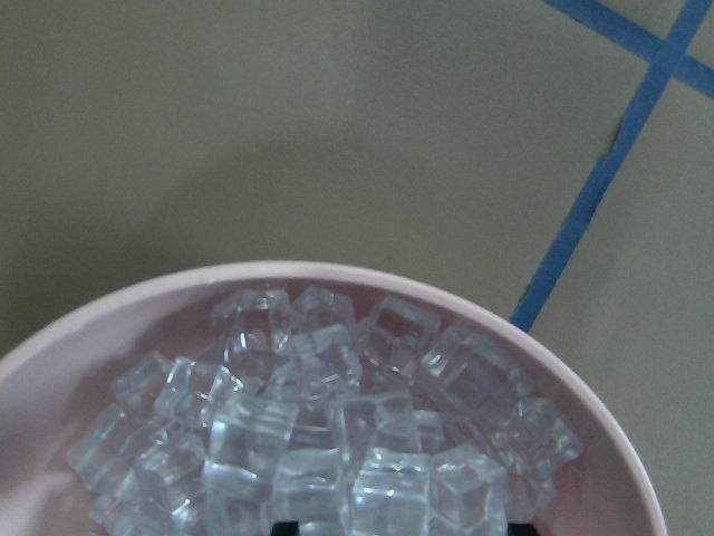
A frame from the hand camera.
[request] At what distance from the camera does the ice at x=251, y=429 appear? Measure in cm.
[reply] 15.8
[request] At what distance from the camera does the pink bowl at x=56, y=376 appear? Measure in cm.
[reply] 14.5
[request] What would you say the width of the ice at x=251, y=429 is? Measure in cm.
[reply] 2.2
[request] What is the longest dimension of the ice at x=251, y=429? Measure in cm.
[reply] 3.2
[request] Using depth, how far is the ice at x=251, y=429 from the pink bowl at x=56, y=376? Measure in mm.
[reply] 57
